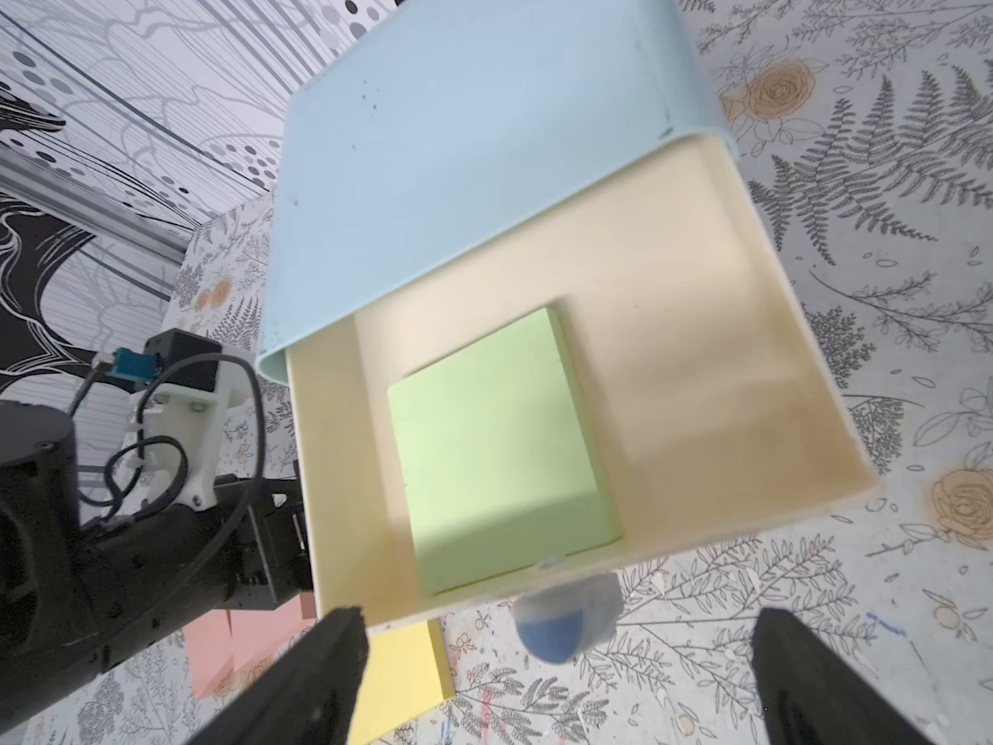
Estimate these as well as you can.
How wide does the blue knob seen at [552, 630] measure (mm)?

about 18 mm

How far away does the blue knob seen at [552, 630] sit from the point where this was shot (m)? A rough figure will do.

about 0.12 m

